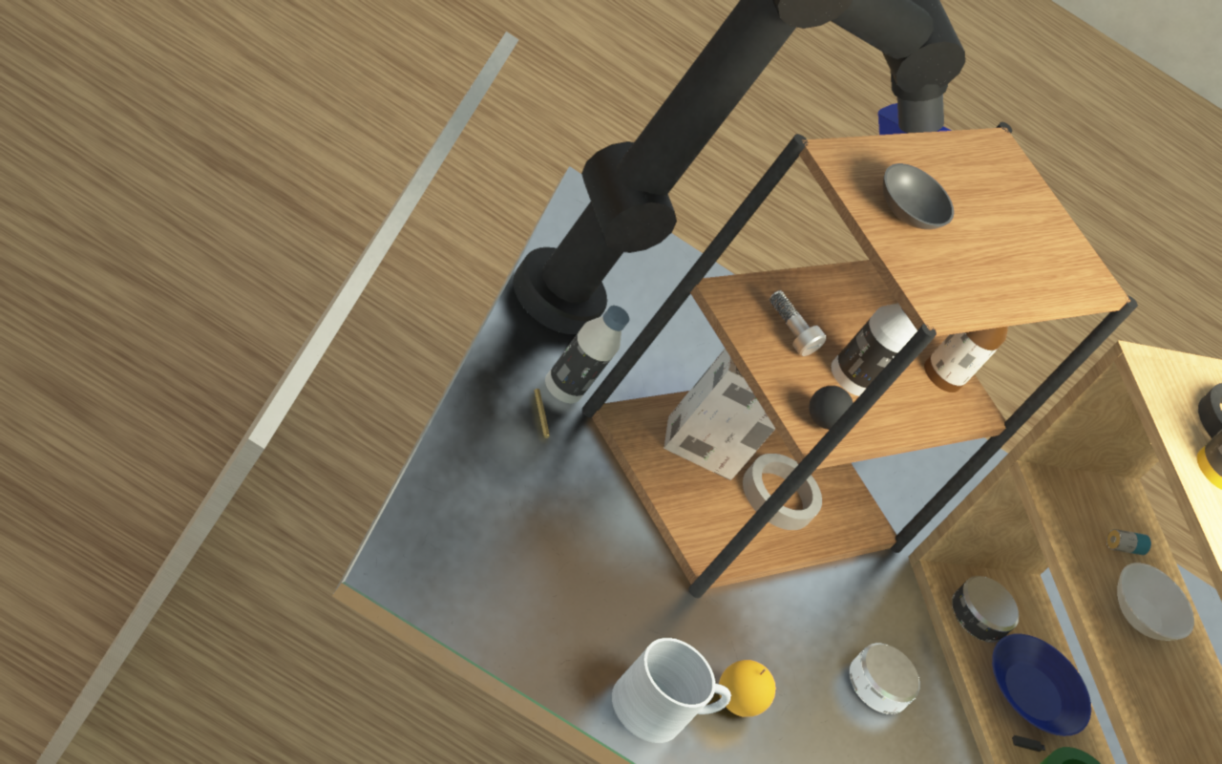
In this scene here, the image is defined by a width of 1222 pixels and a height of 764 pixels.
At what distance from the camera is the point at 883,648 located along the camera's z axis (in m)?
3.125

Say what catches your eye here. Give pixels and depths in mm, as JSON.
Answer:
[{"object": "plug", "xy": [1027, 743], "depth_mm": 3164}]

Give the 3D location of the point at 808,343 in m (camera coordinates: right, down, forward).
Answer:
(0.232, -0.046, 3.007)

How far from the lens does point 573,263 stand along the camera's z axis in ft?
10.522

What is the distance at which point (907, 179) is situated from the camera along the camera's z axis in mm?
2897

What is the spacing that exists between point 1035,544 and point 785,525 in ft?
1.192

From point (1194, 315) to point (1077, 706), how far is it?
2246 millimetres

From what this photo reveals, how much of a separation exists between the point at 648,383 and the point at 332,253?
1.006 m

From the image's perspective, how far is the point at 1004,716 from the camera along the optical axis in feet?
10.449

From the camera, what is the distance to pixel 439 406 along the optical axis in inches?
120.48

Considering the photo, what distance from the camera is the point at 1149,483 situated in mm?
4862

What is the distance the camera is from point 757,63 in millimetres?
2974

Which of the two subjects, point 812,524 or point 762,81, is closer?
point 812,524

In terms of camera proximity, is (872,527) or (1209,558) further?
(872,527)

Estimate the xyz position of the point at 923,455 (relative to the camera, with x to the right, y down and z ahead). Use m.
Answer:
(0.425, 0.099, 3.471)

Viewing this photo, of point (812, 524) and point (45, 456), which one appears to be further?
point (45, 456)

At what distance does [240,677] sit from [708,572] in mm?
789

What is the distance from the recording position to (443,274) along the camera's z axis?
423.0 cm
